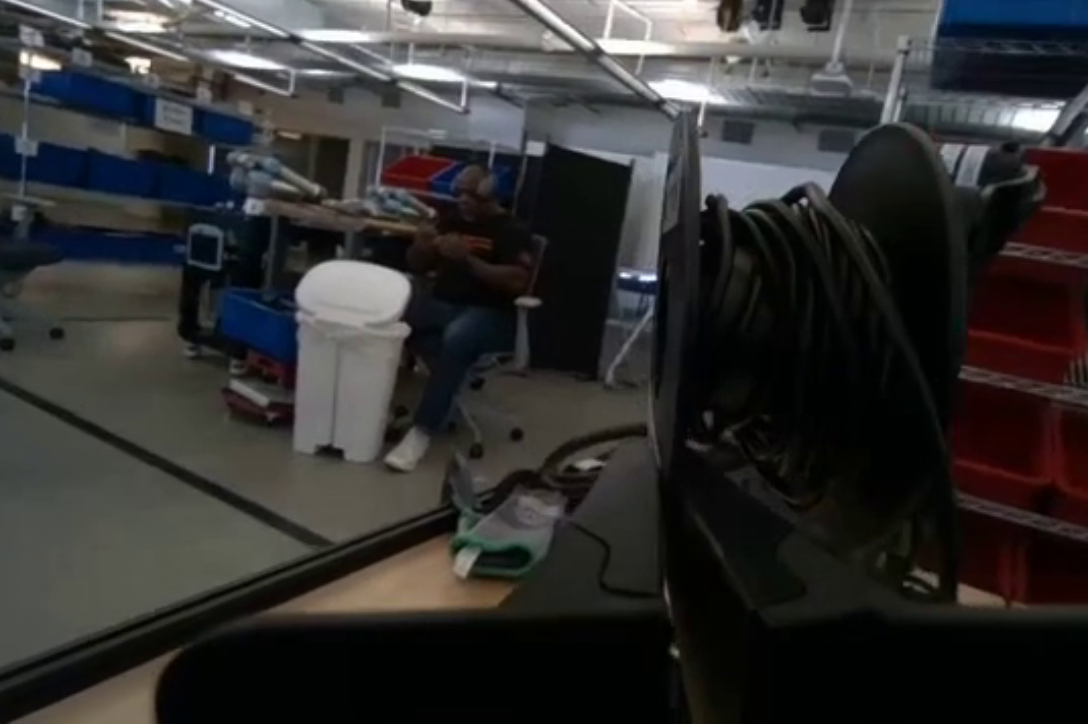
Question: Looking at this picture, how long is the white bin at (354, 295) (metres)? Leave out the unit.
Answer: 0.82

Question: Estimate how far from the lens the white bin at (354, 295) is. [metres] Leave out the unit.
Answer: 2.65

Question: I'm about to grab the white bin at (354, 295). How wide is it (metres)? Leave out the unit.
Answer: 0.39

